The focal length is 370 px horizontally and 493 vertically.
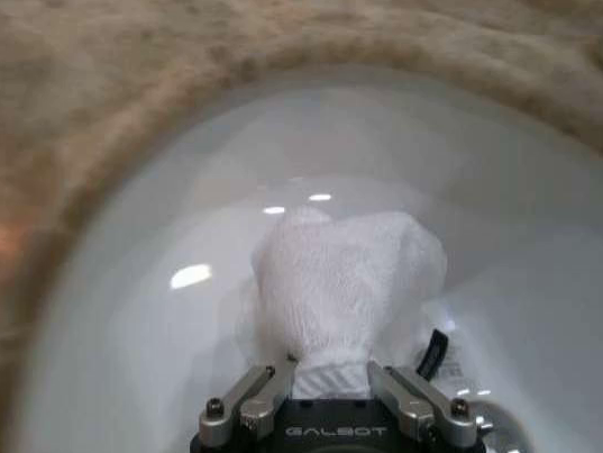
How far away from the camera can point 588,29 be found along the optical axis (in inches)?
10.60

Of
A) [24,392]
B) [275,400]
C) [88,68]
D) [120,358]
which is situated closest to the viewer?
[275,400]

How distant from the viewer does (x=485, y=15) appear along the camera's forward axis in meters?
0.289

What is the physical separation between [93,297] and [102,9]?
0.208m

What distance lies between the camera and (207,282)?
27.0cm

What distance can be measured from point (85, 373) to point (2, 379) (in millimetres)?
54

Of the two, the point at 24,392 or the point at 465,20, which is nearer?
the point at 24,392

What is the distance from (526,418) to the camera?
27.2cm

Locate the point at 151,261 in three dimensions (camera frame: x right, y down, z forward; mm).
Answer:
(-106, 19, 257)

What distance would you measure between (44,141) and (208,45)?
0.122m

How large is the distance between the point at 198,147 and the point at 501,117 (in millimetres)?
226

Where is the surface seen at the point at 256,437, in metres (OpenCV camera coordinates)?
(-0.015, 0.052, 0.118)

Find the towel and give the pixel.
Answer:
(346,284)

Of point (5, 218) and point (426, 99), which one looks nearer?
point (5, 218)

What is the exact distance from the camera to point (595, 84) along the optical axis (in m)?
0.233

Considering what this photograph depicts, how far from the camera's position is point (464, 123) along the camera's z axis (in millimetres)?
281

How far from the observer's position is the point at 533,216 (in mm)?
271

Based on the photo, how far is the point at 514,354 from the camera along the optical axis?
284 millimetres
